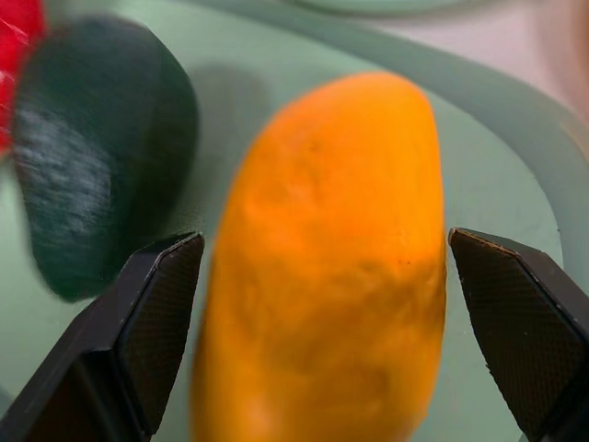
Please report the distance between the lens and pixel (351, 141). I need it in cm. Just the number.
7.8
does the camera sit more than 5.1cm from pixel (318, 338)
yes
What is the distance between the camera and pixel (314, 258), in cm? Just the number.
7.2
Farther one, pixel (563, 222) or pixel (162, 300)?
pixel (563, 222)
